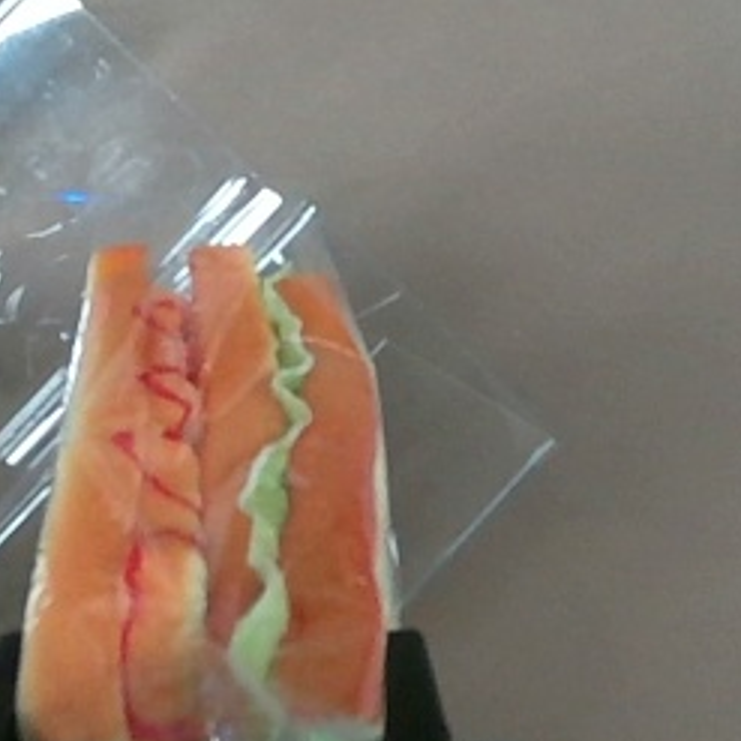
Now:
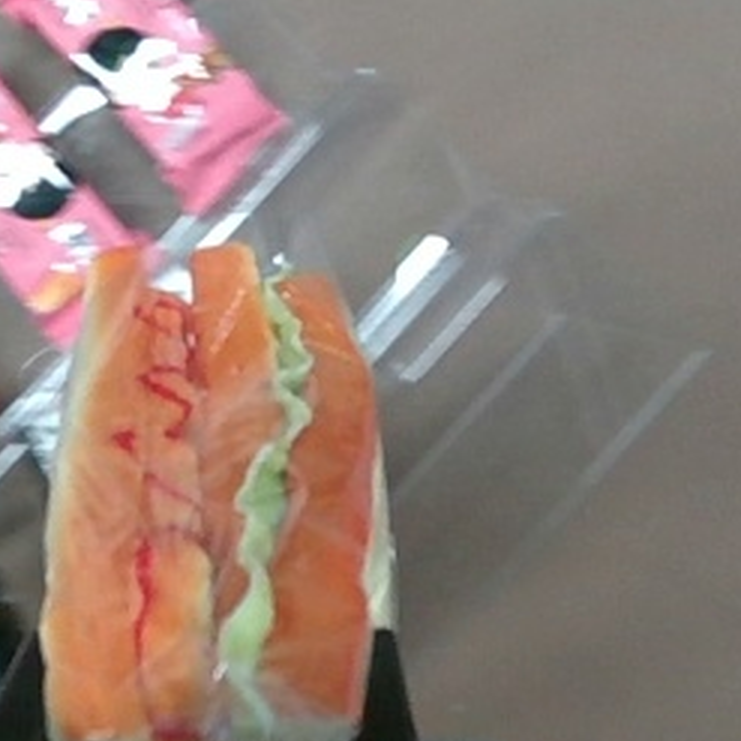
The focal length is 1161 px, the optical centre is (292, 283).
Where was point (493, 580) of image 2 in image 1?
hidden
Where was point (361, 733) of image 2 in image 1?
on the gripper
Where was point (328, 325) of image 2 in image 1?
moved
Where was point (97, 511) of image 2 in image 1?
moved
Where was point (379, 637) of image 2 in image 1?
on the gripper
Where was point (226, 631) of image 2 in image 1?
moved
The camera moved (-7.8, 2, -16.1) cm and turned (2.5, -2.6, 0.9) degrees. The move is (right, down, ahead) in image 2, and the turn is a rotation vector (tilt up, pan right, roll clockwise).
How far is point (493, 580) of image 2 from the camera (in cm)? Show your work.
Match in image 1: hidden, so can't triangulate
Estimated depth ≈ 55.2 cm
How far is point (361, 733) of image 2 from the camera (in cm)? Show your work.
Match in image 1: it moves with the camera, so can't triangulate
Estimated depth ≈ 12.3 cm
